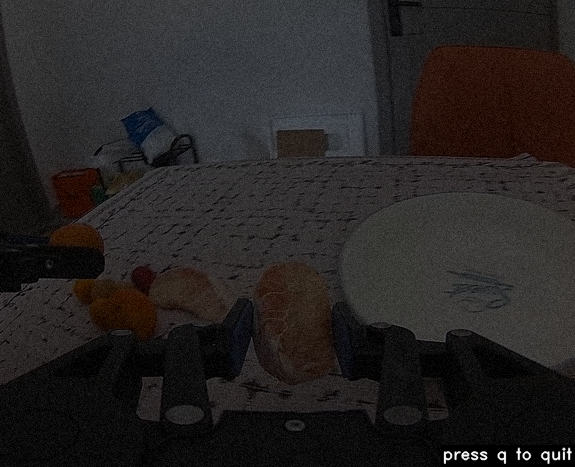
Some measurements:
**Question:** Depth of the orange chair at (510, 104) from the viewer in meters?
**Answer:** 0.656m.

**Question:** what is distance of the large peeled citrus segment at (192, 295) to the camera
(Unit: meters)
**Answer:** 0.284m.

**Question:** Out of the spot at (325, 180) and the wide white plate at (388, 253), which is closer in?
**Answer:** The wide white plate at (388, 253).

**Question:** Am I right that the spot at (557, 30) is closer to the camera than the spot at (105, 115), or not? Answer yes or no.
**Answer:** Yes.

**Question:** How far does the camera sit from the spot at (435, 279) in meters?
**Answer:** 0.266m.

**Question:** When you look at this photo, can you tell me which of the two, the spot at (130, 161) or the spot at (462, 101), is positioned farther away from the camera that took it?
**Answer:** The spot at (130, 161).

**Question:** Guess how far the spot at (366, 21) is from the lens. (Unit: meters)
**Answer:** 1.430m.

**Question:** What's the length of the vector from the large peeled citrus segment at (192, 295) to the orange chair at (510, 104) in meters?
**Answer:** 0.738m.

